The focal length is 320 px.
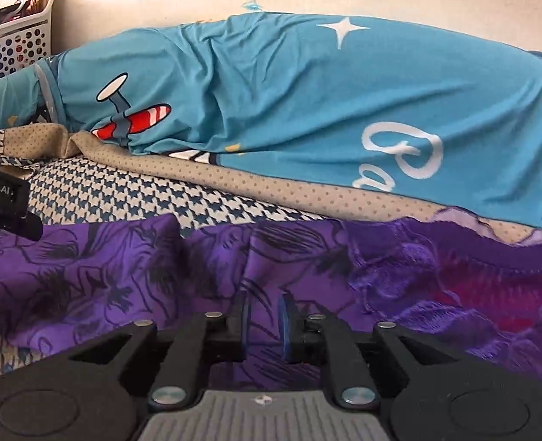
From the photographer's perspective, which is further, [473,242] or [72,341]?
[473,242]

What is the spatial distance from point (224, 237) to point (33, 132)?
1.360 feet

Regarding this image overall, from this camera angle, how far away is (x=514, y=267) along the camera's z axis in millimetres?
189

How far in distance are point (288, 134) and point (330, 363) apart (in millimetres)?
266

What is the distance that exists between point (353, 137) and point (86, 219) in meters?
0.277

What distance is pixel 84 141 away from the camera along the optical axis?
1.389ft

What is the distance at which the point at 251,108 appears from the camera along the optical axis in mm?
319

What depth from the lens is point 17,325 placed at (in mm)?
175

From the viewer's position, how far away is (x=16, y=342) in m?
0.168

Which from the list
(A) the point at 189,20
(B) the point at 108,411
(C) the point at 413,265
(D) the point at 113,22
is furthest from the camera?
(D) the point at 113,22

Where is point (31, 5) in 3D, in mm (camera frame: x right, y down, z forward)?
(-487, -447, 414)

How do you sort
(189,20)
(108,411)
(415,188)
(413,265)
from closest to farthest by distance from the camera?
(108,411) → (413,265) → (415,188) → (189,20)

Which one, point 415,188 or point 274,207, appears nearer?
point 415,188

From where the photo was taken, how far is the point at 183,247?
9.56 inches

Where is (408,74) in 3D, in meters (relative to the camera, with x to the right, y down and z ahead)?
(0.121, -0.127, 0.244)

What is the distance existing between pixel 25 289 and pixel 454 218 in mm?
337

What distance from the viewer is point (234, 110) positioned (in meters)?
0.326

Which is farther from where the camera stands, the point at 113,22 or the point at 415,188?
the point at 113,22

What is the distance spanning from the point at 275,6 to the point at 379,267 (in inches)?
13.02

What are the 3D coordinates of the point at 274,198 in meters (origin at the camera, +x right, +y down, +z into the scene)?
(0.003, -0.021, 0.304)

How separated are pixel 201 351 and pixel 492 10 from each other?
1.279ft

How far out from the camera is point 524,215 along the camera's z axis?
22.3cm

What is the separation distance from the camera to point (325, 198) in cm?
28.6
